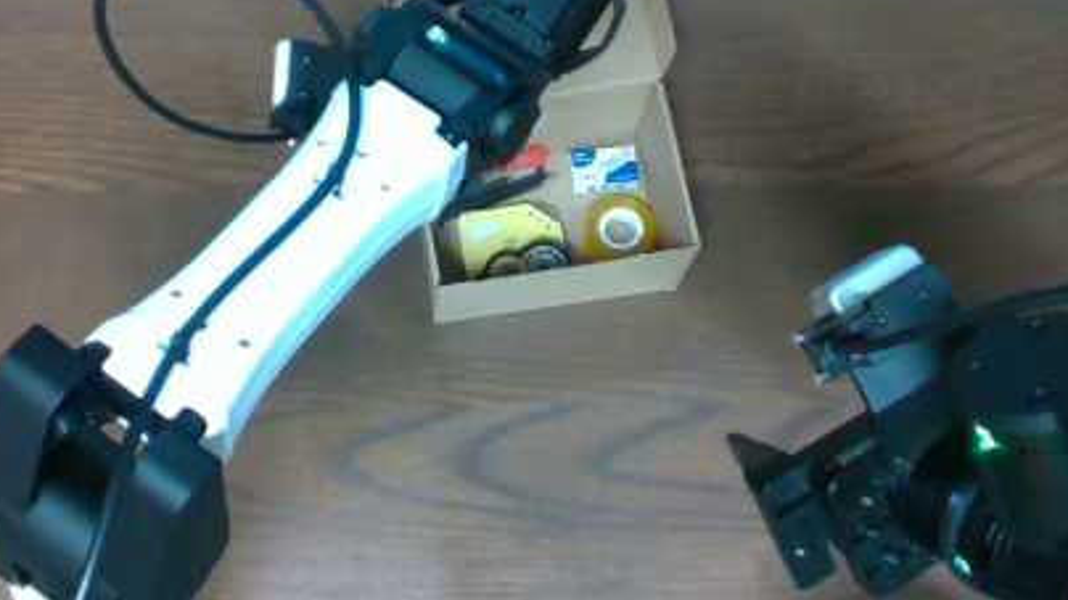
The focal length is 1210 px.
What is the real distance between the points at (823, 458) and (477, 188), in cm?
30.0
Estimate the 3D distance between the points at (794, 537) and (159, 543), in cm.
26.3
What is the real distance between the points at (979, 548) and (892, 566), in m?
0.055
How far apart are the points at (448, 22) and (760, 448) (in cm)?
23.8
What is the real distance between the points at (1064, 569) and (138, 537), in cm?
32.6
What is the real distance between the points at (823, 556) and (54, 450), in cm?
33.1
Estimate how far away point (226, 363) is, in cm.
46.0
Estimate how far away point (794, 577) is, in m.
0.527
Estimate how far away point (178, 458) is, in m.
0.436
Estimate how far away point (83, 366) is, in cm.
44.8
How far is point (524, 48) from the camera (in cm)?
59.4
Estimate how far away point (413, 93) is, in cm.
52.8
